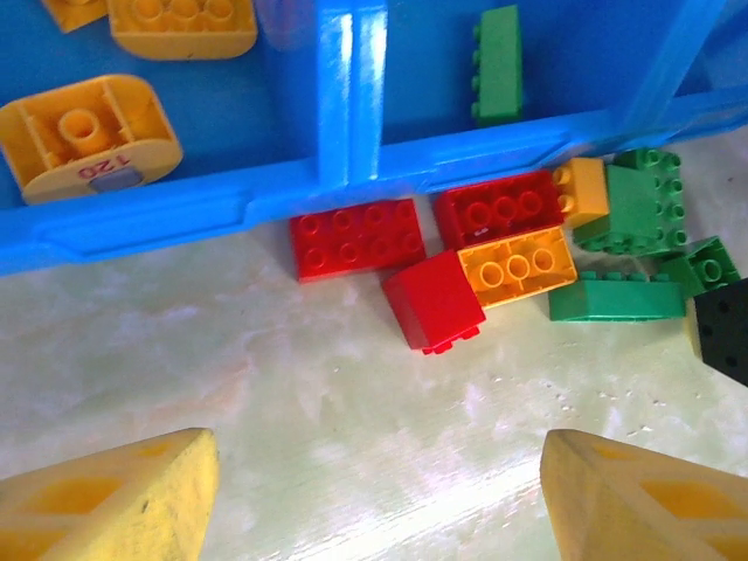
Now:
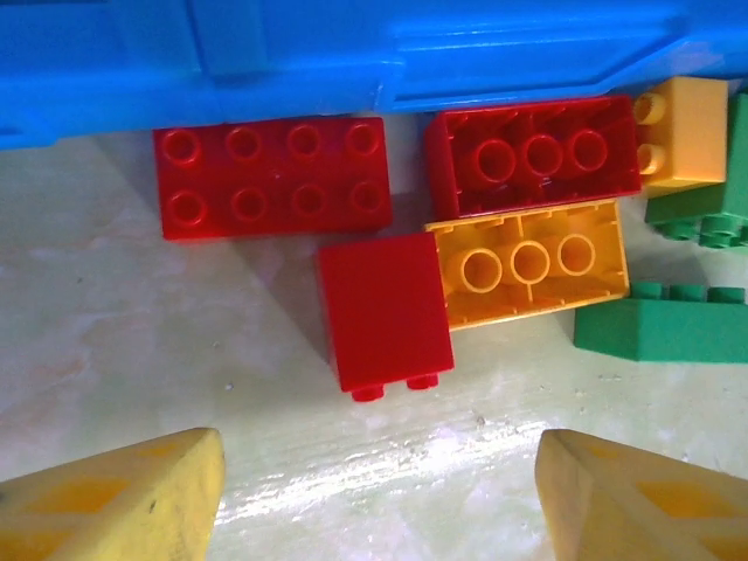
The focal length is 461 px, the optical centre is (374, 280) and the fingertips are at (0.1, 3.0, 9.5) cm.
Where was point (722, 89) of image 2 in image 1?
[600, 163]
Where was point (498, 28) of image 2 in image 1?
[479, 148]
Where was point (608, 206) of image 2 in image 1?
[556, 230]
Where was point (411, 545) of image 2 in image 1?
[463, 465]
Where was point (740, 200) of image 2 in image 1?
[620, 222]
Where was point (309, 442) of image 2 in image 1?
[388, 400]
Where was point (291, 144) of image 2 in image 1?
[367, 217]
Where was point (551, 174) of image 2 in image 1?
[511, 219]
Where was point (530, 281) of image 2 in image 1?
[520, 277]
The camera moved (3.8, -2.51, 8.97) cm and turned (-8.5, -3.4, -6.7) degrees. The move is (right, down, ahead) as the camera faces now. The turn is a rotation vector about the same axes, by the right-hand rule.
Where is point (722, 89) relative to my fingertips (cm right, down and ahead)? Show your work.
Match in image 1: (600, 163)
Lens distortion: small
Corrected for the turn = (600, 163) rotated by (8.5, 3.4, 6.7) degrees = (664, 113)
Shift in x = 664 - 722 = -58 px
Pixels from centre = 664 - 374 = 290 px
Depth = (focal length * move right - pixels from centre * move ahead) / shift = (461 * 3.8 - 290 * 8.97) / (-58) = (1751.8 - 2601.3) / (-58) = -849.5 / (-58) = 14.6 cm
Right of the camera: about 11.2 cm
Down from the camera: about -6.2 cm
Offset = (right, down, depth) - fingertips = (11.2, -6.2, 14.6) - (0.1, 3.0, 9.5) = (11.1, -9.2, 5.1) cm
Is that point where the fingertips would close? no
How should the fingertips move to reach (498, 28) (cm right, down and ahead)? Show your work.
Match in image 1: (479, 148)
Lens distortion: small
Corrected for the turn = (479, 148) rotated by (8.5, 3.4, 6.7) degrees = (535, 83)
Shift in y = 83 - 28 = 55 px
Pixels from centre = 83 - 280 = -197 px
Depth = (focal length * move down - pixels from centre * move ahead) / shift = (461 * (-2.51) - (-197) * 8.97) / 55 = (-1157.11 - (-1767.09)) / 55 = 609.98 / 55 = 11.1 cm
Right of the camera = (x - centre x) * depth / focal length = (498 - 374) * 11.1 / 461 = 3.0 cm
Down from the camera = (y - centre y) * depth / focal length = (28 - 280) * 11.1 / 461 = -6.1 cm
Offset = (right, down, depth) - fingertips = (3.0, -6.1, 11.1) - (0.1, 3.0, 9.5) = (2.9, -9.1, 1.6) cm
Is that point where the fingertips would close? no
